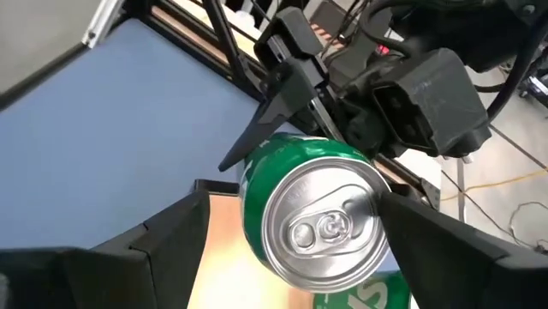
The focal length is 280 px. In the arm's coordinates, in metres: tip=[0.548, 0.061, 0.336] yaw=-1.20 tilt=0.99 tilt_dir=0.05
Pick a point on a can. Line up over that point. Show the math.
Can: at (312, 185)
Where the gripper would land: (288, 212)
Offset right in the image ≈ 0.008 m
Offset up in the image ≈ 0.010 m
Image right, in the arm's axes = (cos(yaw), sin(yaw)) = (cos(-1.20), sin(-1.20)) = (0.362, -0.932)
Image up, in the arm's axes = (-sin(yaw), cos(yaw)) = (0.932, 0.362)
Move = offset right · image right + offset up · image up = 0.008 · (0.362, -0.932) + 0.010 · (0.932, 0.362) = (0.012, -0.004) m
New position = tip + move = (0.548, 0.061) + (0.012, -0.004) = (0.560, 0.057) m
Distance to move = √(0.012² + (-0.004)²) = 0.013 m
Lined up already (within 0.02 m)? 0.013 < 0.02, so yes
